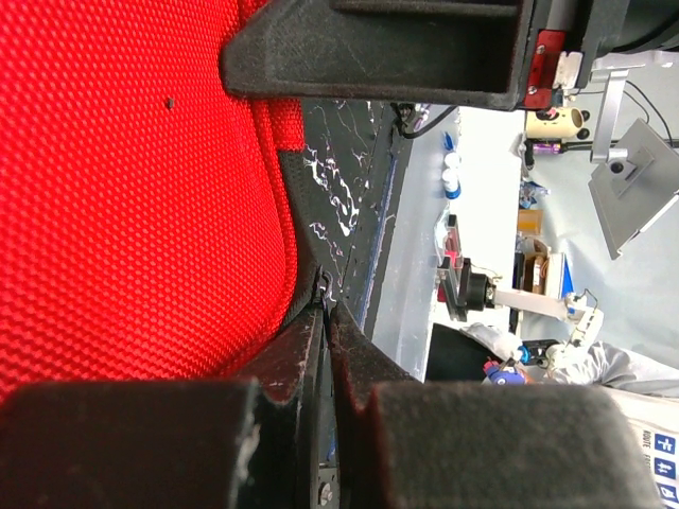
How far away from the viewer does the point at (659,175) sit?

Approximately 81 cm.

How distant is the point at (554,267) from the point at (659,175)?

174 cm or so.

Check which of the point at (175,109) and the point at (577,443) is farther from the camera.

The point at (175,109) is the more distant one.

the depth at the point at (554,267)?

Roughly 240 cm.

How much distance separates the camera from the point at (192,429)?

It's 3 cm away.

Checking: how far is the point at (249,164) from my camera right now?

Approximately 13 cm.

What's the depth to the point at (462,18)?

The camera is 11 cm from the point at (462,18).

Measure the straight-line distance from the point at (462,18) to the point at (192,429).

Around 12 cm.

